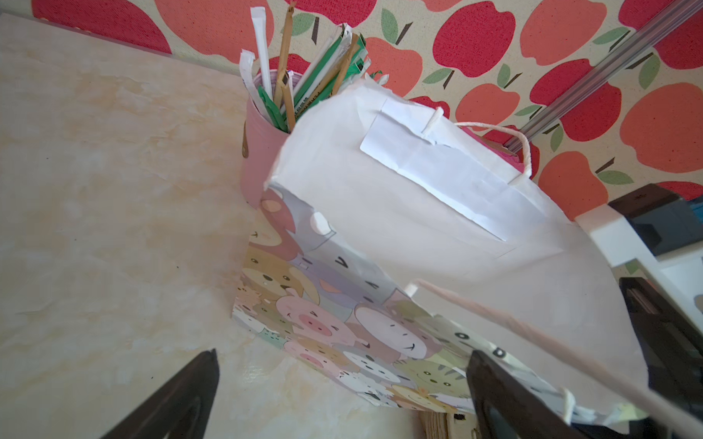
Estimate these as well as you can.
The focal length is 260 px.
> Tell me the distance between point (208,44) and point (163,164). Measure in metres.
roughly 0.261 m
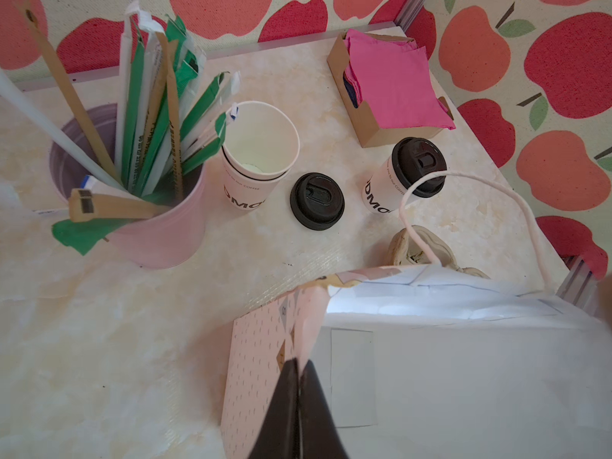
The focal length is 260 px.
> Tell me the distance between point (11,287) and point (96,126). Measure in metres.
roughly 0.206 m
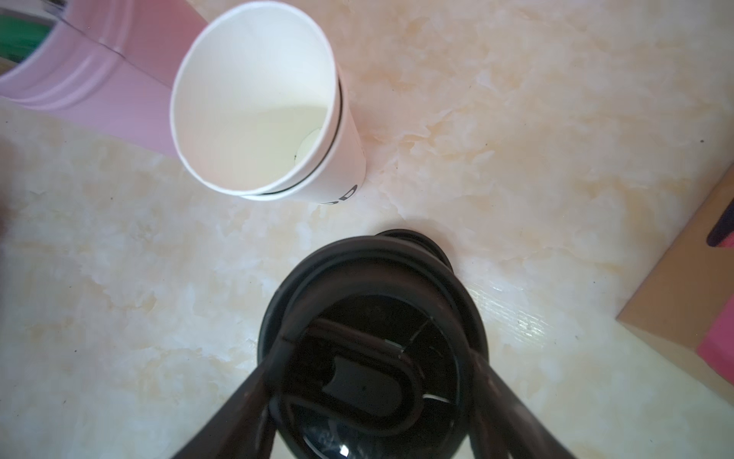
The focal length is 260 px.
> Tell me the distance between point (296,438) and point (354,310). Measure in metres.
roughly 0.043 m
